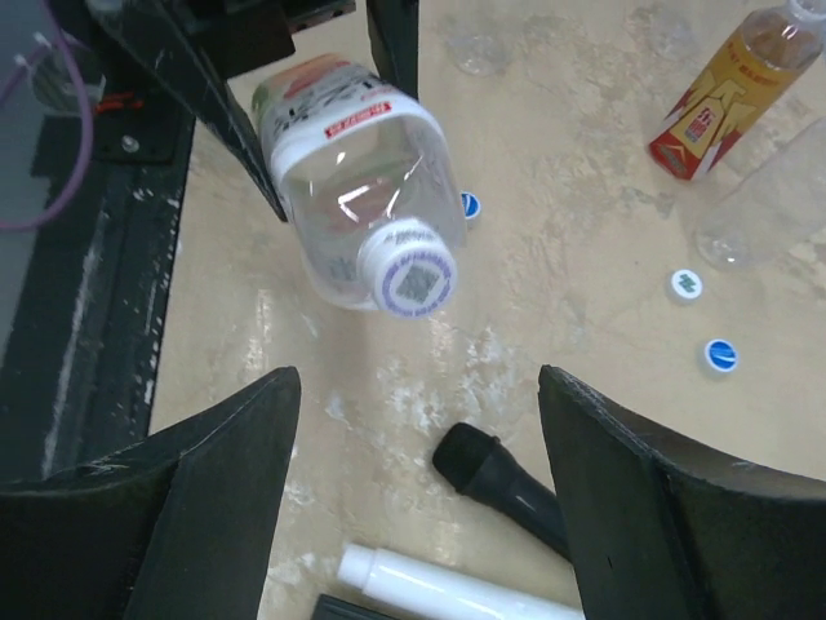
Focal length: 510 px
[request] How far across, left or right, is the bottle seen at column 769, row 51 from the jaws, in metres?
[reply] Right by 0.263 m.
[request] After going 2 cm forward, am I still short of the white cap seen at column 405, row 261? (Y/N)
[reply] Y.
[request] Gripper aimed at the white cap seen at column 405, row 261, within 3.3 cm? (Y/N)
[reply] Y.
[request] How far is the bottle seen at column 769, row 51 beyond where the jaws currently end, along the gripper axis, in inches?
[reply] 12.4 in.
